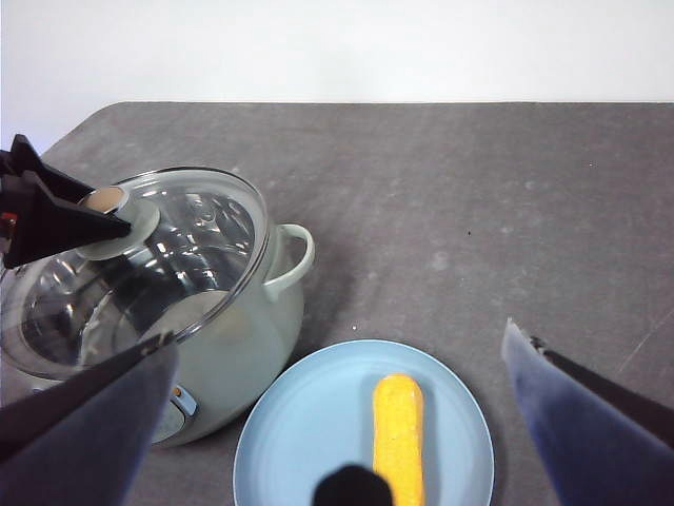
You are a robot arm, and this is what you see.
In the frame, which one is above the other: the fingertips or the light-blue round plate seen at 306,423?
The fingertips
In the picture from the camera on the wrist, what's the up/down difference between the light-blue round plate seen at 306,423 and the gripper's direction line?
Down by 21.4 cm
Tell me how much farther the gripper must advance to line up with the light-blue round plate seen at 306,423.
Roughly 21.3 cm
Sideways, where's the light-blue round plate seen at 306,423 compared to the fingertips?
Left by 3.3 cm
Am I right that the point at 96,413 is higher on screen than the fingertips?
No
